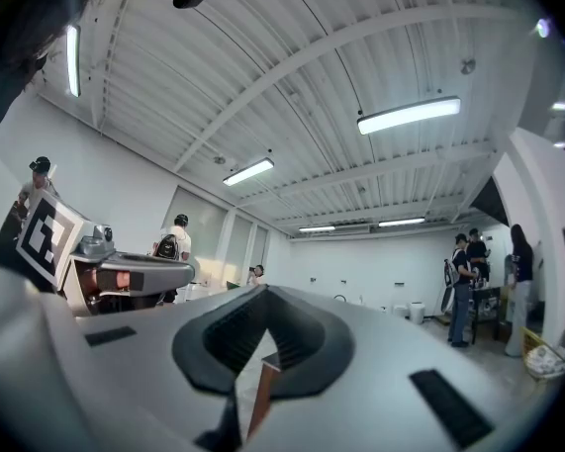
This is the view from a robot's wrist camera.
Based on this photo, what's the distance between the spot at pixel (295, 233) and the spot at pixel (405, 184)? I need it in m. 3.53
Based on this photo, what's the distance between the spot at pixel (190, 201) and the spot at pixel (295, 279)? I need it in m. 4.15
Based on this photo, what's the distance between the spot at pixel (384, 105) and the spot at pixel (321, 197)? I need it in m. 2.26
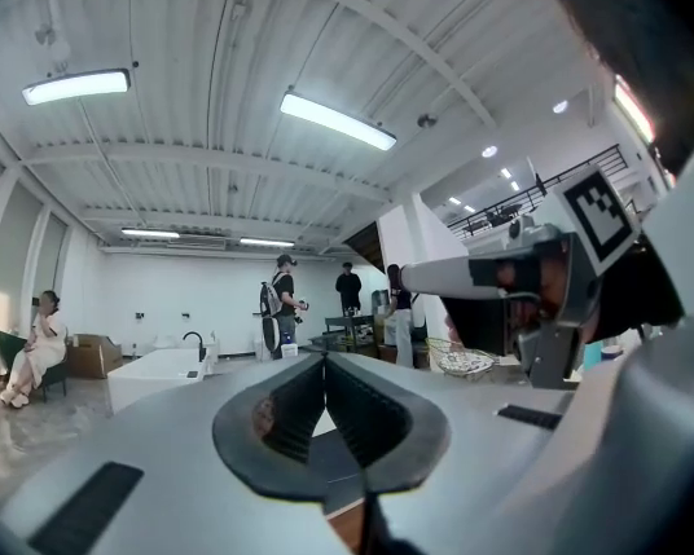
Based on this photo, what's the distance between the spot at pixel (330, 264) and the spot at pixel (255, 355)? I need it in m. 2.98
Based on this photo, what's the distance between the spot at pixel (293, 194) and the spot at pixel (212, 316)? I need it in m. 3.23
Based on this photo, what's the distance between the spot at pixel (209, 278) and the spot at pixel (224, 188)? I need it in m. 2.41
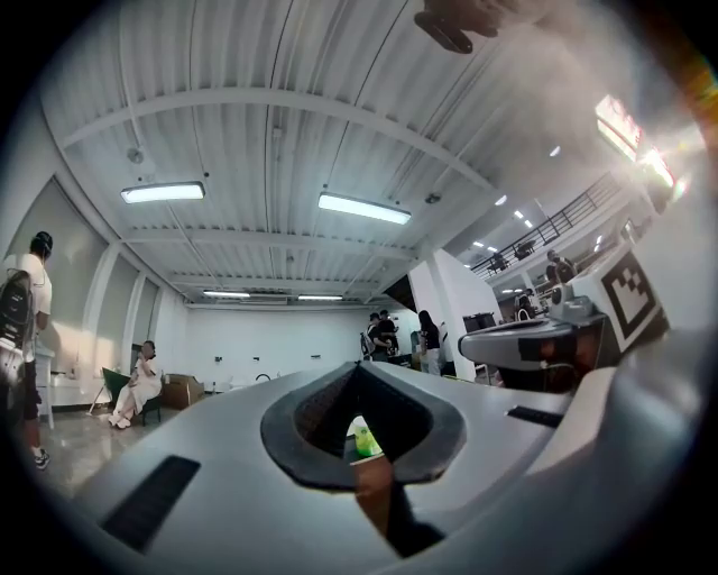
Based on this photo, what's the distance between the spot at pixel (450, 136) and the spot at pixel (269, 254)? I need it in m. 3.16
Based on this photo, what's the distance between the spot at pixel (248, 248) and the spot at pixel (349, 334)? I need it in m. 3.51
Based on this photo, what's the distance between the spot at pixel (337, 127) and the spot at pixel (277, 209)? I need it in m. 1.25
